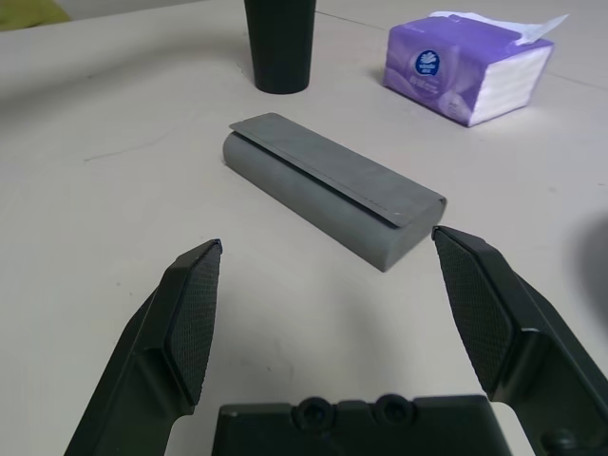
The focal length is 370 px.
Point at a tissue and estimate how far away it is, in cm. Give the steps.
Pixel: (471, 66)
Edge pixels: (386, 66), (541, 72)
Apparent span = sqrt((541 - 386)**2 + (72 - 66)**2) = 155 px
True span ~ 14.6 cm
Depth = focal length * true span / apparent span = 370 * 14.6 / 155 = 34.9 cm
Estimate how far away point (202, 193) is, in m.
0.271
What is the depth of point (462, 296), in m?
0.106
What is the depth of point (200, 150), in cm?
31.4
